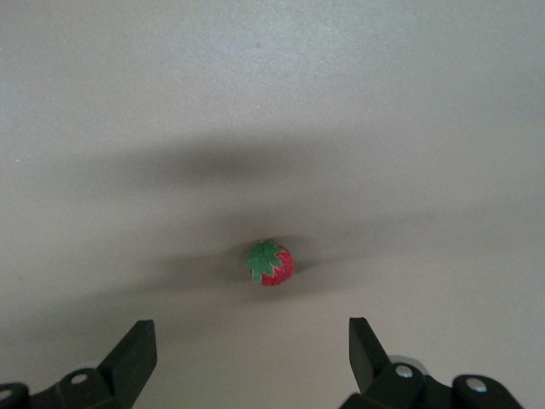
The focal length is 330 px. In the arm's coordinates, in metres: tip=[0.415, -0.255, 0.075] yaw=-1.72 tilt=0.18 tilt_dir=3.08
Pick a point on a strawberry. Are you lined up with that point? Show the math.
Strawberry: at (269, 263)
Spot straight below the gripper: (256, 262)
Error right in the picture ≈ 0.009 m
Error up in the picture ≈ -0.001 m
Picture right, in the arm's axes = (cos(yaw), sin(yaw)) = (cos(-1.72), sin(-1.72)) = (-0.149, -0.989)
Picture up, in the arm's axes = (-sin(yaw), cos(yaw)) = (0.989, -0.149)
Move = error right × picture right + error up × picture up = 0.009 × (-0.149, -0.989) + (-0.001) × (0.989, -0.149) = (-0.002, -0.009) m
Goal = tip + move = (0.415, -0.255) + (-0.002, -0.009) = (0.413, -0.264) m
Length of the move = √((-0.002)² + (-0.009)²) = 0.009 m
Lined up (within 0.02 m)? 0.009 < 0.02, so yes
